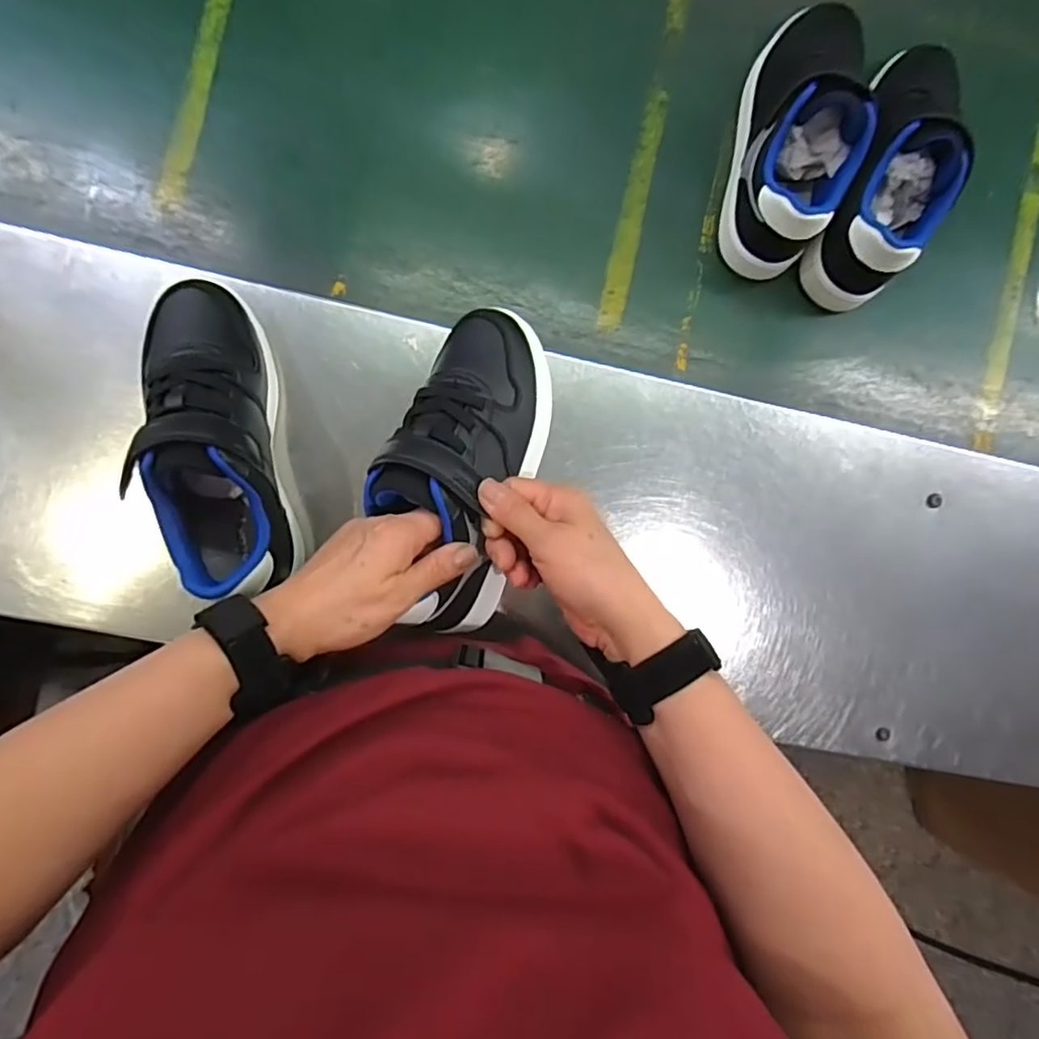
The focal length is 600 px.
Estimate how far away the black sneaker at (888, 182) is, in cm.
47.0
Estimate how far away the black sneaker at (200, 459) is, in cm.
39.0
